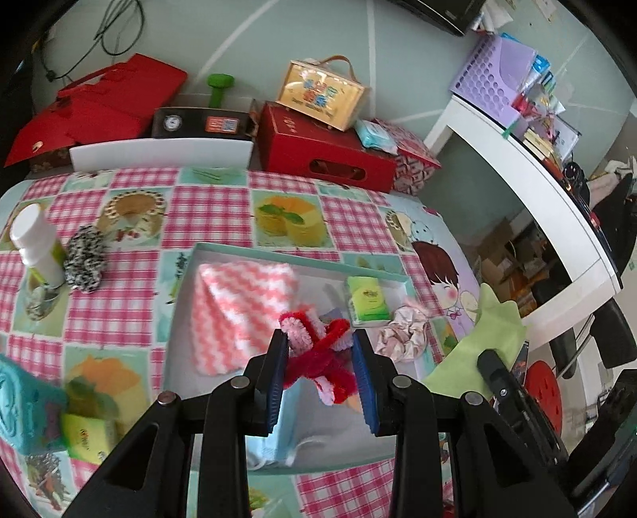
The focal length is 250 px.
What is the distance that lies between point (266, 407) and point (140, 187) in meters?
0.386

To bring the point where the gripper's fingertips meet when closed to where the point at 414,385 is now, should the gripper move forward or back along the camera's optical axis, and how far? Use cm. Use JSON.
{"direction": "back", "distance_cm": 5.8}

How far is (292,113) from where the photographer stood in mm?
536

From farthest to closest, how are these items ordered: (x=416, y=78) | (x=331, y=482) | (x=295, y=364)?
(x=416, y=78) → (x=331, y=482) → (x=295, y=364)

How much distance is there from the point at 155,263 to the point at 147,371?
0.422ft

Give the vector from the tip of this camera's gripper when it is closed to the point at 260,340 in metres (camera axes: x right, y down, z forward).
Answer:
(-0.051, 0.025, 0.080)

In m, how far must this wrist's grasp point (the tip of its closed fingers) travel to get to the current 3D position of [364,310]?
0.165

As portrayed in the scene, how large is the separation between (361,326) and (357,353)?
0.638 ft

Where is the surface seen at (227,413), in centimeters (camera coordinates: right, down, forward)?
(-2.6, 4.1, 6.0)

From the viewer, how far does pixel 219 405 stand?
63 millimetres

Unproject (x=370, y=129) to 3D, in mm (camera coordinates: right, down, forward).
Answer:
(138, -375, 546)

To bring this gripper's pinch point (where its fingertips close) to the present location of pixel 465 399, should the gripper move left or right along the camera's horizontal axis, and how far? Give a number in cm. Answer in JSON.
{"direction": "right", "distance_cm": 5.0}

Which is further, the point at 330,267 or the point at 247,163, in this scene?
the point at 247,163

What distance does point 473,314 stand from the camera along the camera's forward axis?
0.381 m

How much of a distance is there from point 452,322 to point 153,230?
1.554 ft

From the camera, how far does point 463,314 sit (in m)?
0.372

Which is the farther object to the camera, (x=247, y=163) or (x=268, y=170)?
(x=268, y=170)

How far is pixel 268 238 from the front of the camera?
1.076 feet

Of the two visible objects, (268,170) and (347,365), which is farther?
(268,170)

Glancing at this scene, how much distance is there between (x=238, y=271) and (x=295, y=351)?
0.491 ft

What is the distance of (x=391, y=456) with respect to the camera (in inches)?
7.53

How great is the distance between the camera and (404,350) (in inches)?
10.51

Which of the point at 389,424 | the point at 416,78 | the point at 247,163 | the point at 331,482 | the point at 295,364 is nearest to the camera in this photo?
the point at 389,424

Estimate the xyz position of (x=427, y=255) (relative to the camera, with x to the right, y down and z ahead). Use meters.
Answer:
(0.212, -0.036, 0.438)

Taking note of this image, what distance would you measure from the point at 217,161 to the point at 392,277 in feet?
1.222

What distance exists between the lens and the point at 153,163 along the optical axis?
1.144 ft

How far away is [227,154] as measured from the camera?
0.397 m
